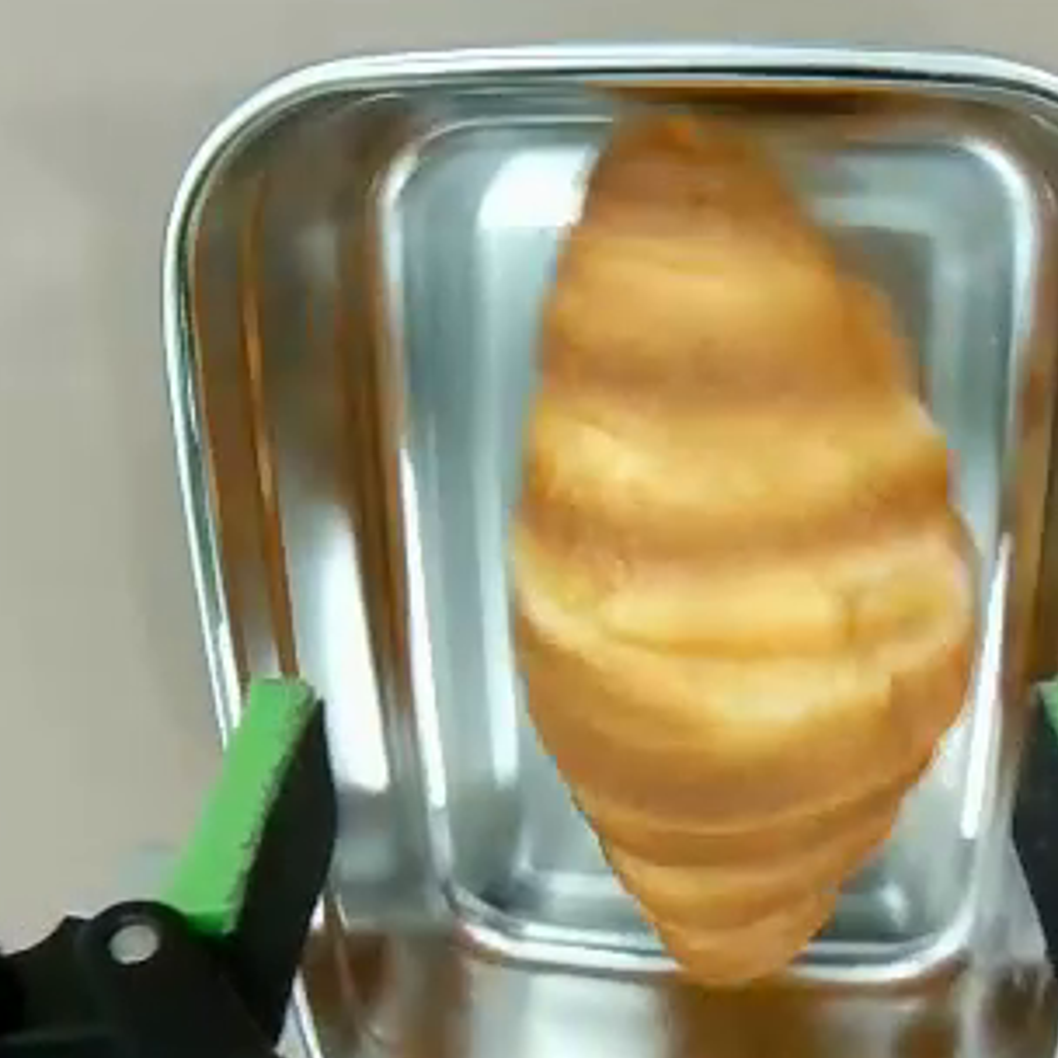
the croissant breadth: 6.0 centimetres
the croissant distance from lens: 15.1 centimetres
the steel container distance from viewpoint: 15.3 centimetres
